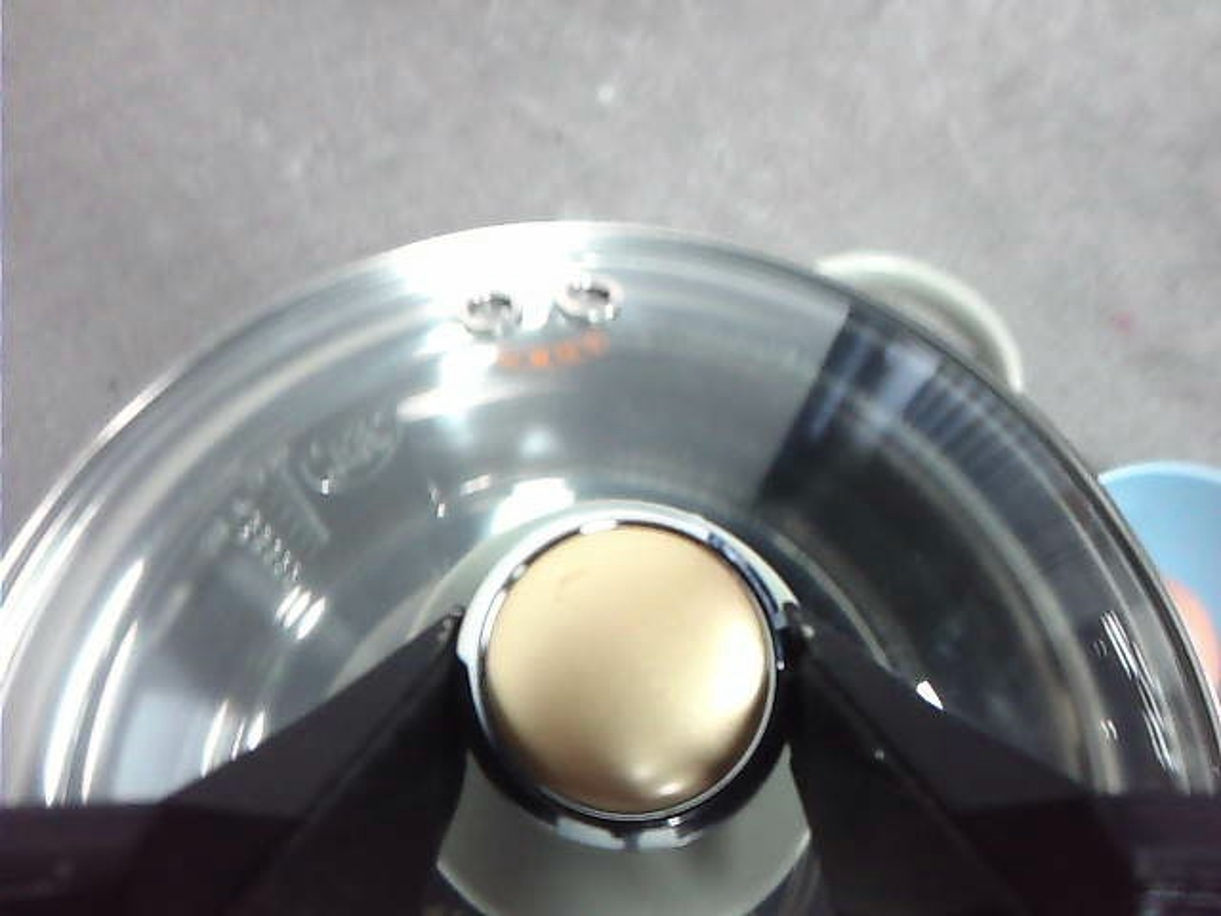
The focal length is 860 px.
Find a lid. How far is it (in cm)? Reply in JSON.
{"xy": [325, 485], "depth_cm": 21.1}
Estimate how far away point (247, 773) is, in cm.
7.1
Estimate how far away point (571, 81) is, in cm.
43.8
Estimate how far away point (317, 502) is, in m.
0.212
